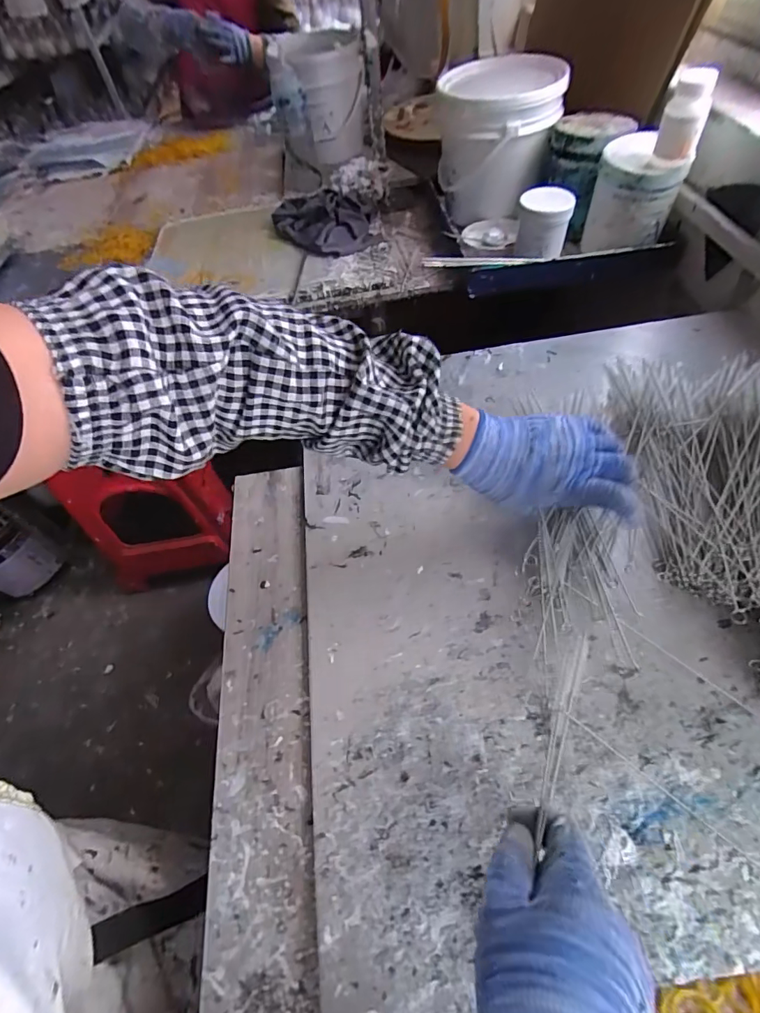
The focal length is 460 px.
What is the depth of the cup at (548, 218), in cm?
69.4
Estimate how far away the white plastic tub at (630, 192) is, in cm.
69.6
